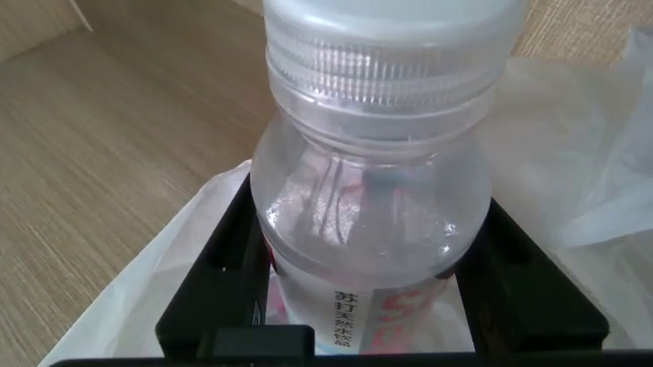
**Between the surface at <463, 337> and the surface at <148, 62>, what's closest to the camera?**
The surface at <463, 337>

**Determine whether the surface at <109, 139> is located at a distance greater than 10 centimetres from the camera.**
Yep

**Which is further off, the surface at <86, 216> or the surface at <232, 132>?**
The surface at <232, 132>

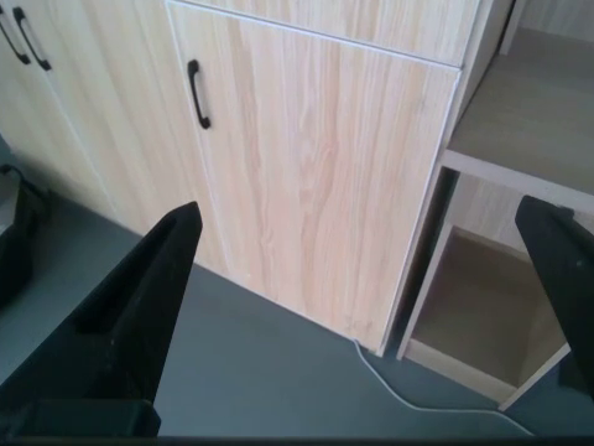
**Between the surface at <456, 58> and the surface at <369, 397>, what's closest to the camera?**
The surface at <456, 58>

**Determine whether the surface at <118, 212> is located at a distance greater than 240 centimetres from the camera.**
Nope

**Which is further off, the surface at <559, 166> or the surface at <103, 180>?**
The surface at <103, 180>

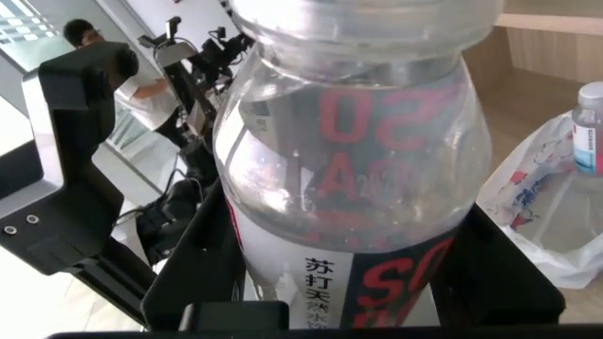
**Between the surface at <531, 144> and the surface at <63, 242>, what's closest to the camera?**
The surface at <63, 242>

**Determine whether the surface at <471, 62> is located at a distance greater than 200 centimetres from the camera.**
Nope

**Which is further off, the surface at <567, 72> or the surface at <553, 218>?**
The surface at <567, 72>

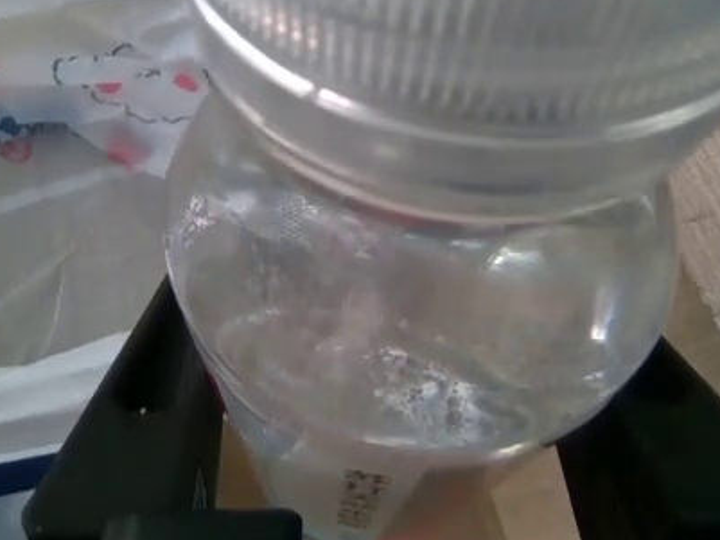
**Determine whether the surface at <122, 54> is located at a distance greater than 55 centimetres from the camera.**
Nope

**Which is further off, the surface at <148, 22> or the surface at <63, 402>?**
The surface at <148, 22>

